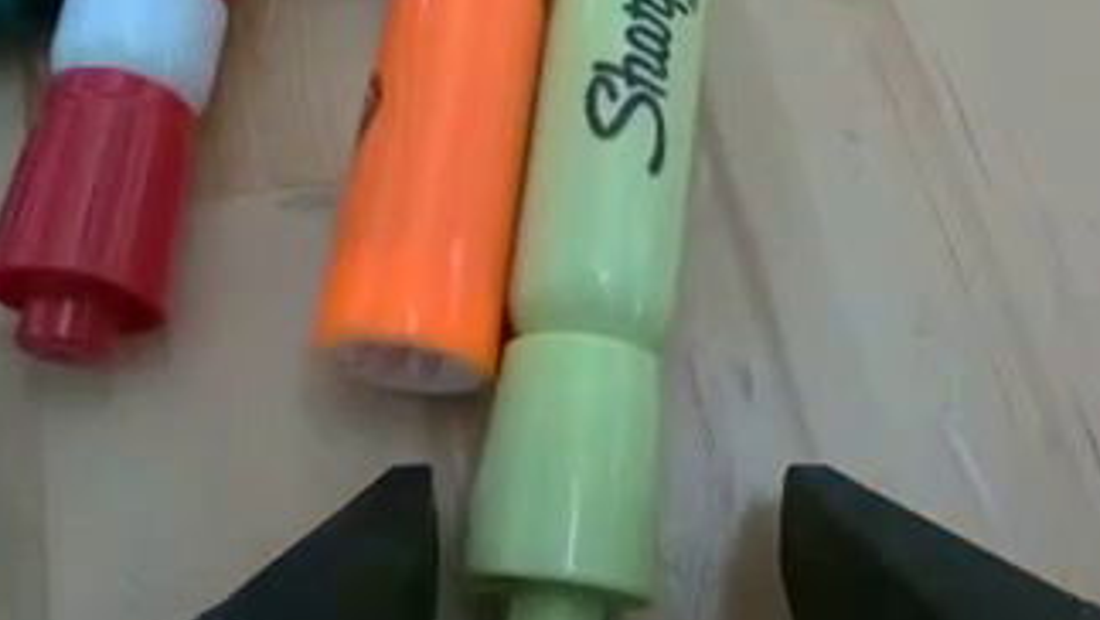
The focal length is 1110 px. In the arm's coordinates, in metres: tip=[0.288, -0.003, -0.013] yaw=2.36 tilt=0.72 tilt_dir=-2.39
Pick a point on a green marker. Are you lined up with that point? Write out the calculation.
Green marker: at (563, 495)
Going straight down, the gripper lands at: (611, 501)
Offset right in the picture ≈ -0.006 m
Offset up in the picture ≈ -0.001 m
Picture right, in the arm's axes = (cos(yaw), sin(yaw)) = (cos(2.36), sin(2.36)) = (-0.710, 0.704)
Picture up, in the arm's axes = (-sin(yaw), cos(yaw)) = (-0.704, -0.710)
Move = offset right × picture right + offset up × picture up = -0.006 × (-0.710, 0.704) + (-0.001) × (-0.704, -0.710) = (0.005, -0.004) m
New position = tip + move = (0.288, -0.003) + (0.005, -0.004) = (0.293, -0.007) m
Length of the move = √(0.005² + (-0.004)²) = 0.006 m
Lined up (within 0.02 m)? 0.006 < 0.02, so yes
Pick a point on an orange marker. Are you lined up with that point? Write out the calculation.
Orange marker: at (413, 304)
Going straight down, the gripper lands at: (611, 501)
Offset right in the picture ≈ -0.020 m
Offset up in the picture ≈ 0.016 m
Picture right, in the arm's axes = (cos(yaw), sin(yaw)) = (cos(2.36), sin(2.36)) = (-0.710, 0.704)
Picture up, in the arm's axes = (-sin(yaw), cos(yaw)) = (-0.704, -0.710)
Move = offset right × picture right + offset up × picture up = -0.020 × (-0.710, 0.704) + 0.016 × (-0.704, -0.710) = (0.003, -0.025) m
New position = tip + move = (0.288, -0.003) + (0.003, -0.025) = (0.291, -0.028) m
Length of the move = √(0.003² + (-0.025)²) = 0.025 m
Lined up (within 0.02 m)? 0.025 ≥ 0.02, so no
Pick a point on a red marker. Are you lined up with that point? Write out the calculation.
Red marker: at (80, 250)
Going straight down, the gripper lands at: (611, 501)
Offset right in the picture ≈ -0.052 m
Offset up in the picture ≈ 0.021 m
Picture right, in the arm's axes = (cos(yaw), sin(yaw)) = (cos(2.36), sin(2.36)) = (-0.710, 0.704)
Picture up, in the arm's axes = (-sin(yaw), cos(yaw)) = (-0.704, -0.710)
Move = offset right × picture right + offset up × picture up = -0.052 × (-0.710, 0.704) + 0.021 × (-0.704, -0.710) = (0.022, -0.052) m
New position = tip + move = (0.288, -0.003) + (0.022, -0.052) = (0.310, -0.055) m
Length of the move = √(0.022² + (-0.052)²) = 0.056 m
Lined up (within 0.02 m)? 0.056 ≥ 0.02, so no
